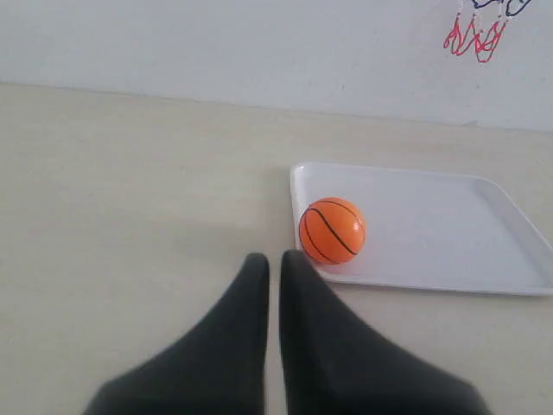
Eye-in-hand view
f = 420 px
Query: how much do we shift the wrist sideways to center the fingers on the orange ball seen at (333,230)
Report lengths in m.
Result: Right 0.047 meters
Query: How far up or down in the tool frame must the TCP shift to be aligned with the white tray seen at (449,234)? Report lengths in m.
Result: Down 0.131 meters
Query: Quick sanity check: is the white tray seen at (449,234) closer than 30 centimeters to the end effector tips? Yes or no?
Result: No
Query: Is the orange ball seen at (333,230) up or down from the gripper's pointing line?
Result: Down
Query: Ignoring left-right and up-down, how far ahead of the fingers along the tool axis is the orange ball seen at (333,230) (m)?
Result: 0.219 meters
